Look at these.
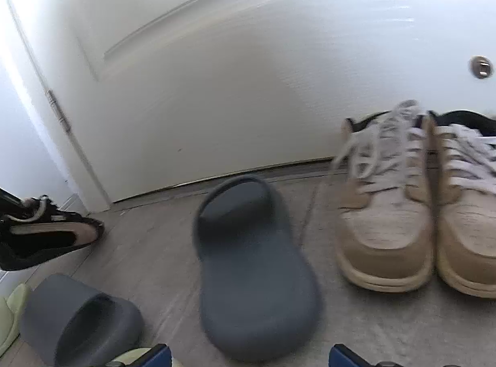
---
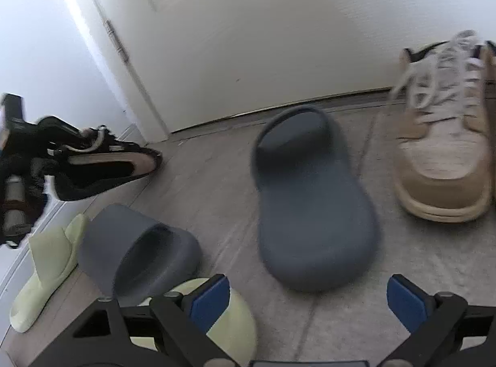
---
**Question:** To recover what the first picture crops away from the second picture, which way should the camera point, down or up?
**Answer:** down

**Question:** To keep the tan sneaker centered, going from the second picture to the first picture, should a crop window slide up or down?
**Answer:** down

